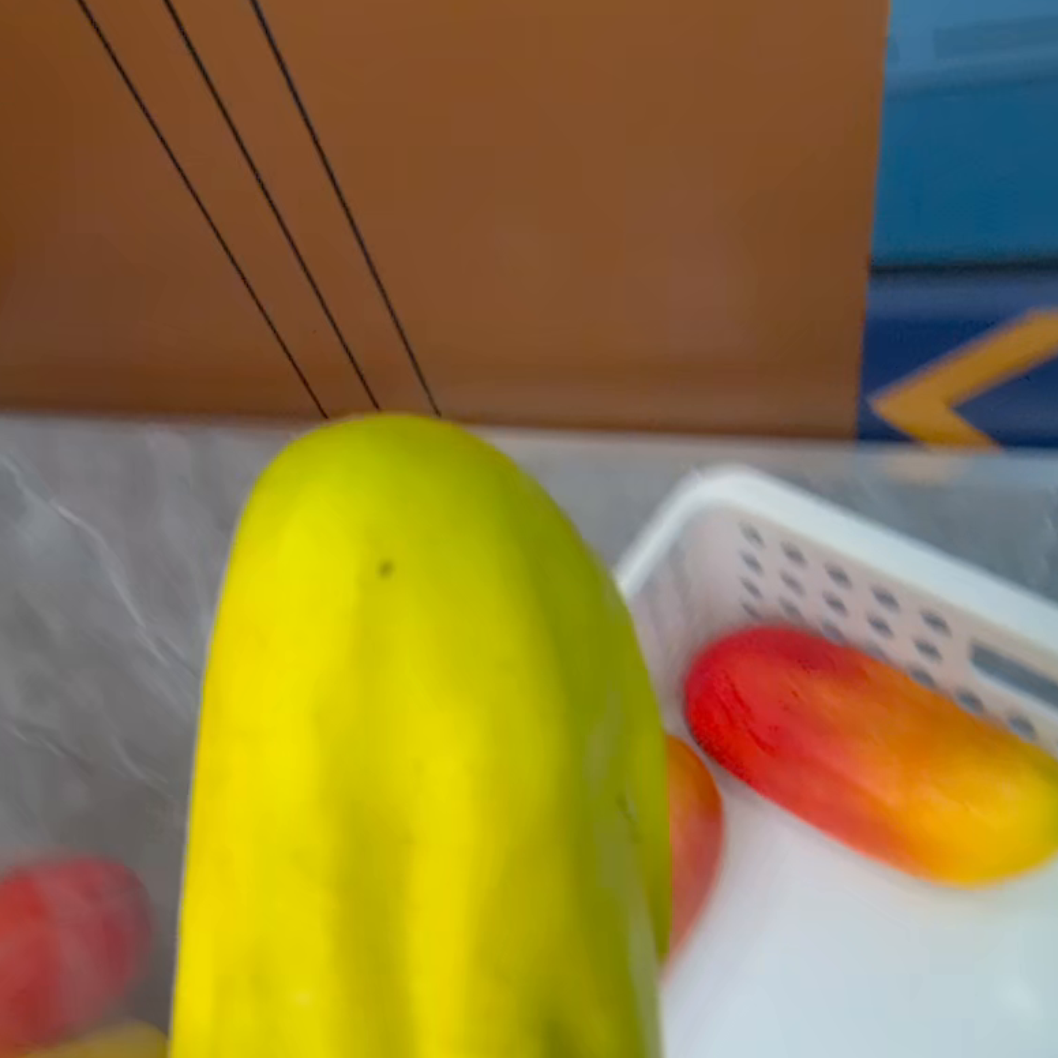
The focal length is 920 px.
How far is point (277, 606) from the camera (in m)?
0.078
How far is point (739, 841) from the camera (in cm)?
32.7
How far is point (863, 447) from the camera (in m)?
0.405
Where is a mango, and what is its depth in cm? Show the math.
Position in the image: (828, 731)
Edges: (834, 838), (918, 684)
Apparent span = √((918 − 834)² + (838 − 684)²) = 175 px
True span ≈ 5.3 cm
Depth = focal length × true span ÷ apparent span = 920 × 5.3 ÷ 175 = 27.9 cm
